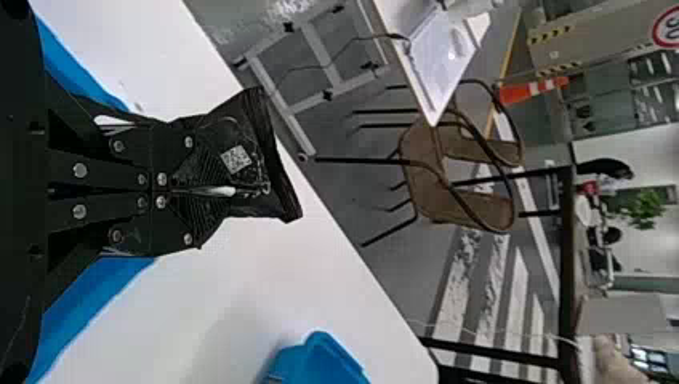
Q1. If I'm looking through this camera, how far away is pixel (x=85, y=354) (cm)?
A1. 30.5 cm

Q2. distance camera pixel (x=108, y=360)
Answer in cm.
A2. 31.7 cm

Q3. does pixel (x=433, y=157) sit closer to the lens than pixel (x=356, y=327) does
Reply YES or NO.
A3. NO

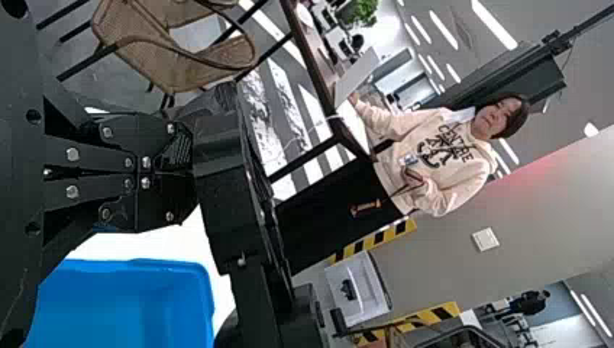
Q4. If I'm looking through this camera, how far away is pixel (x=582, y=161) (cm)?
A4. 184.4 cm

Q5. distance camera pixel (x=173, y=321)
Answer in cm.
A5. 46.5 cm

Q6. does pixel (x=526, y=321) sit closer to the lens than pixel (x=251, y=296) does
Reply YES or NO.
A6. NO

